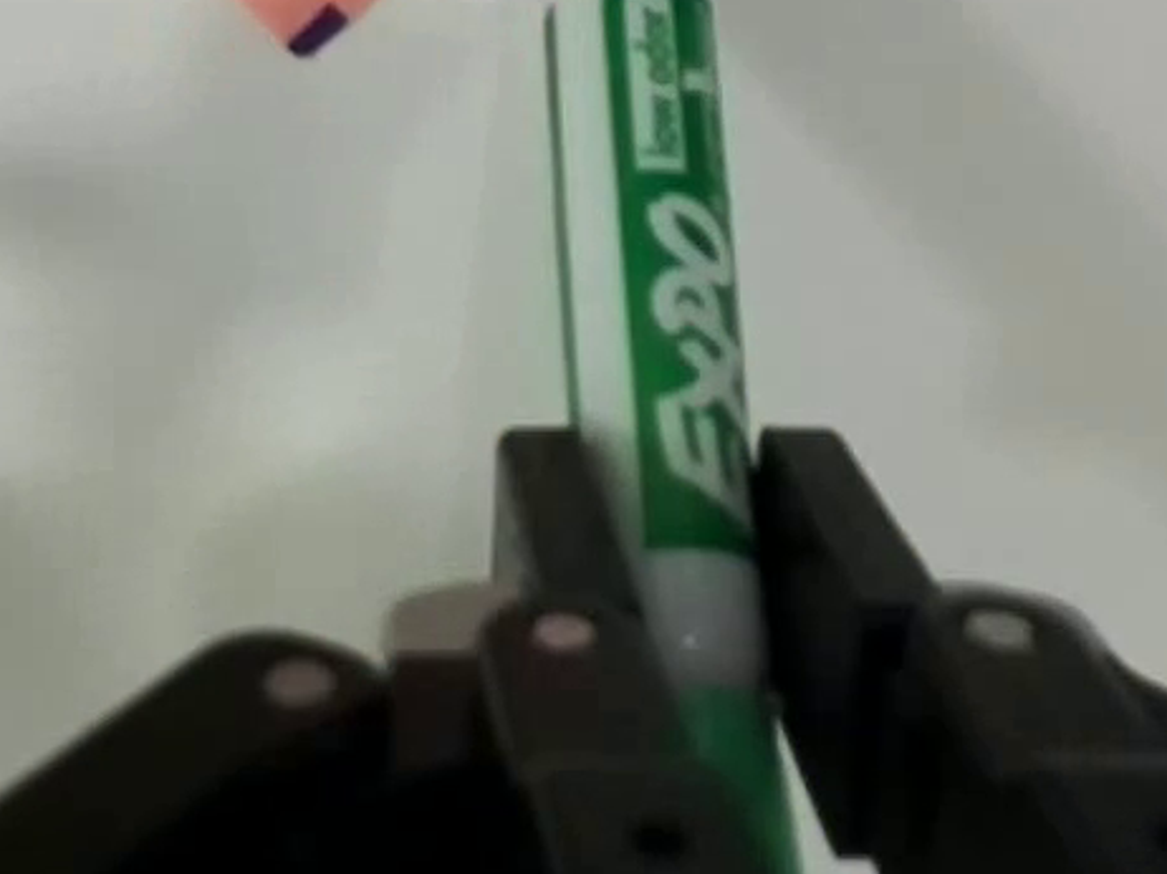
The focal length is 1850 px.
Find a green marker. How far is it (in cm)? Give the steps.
Pixel: (658, 413)
Endpoints: (568, 385), (741, 367)
Size in pixels = √((741 - 568)² + (385 - 367)²) = 174 px
Real size ≈ 1.6 cm
Depth = focal length × real size / size in pixels = 1850 × 1.6 / 174 = 17.0 cm
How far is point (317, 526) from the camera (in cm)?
23.7
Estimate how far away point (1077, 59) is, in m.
0.22
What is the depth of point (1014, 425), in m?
0.23
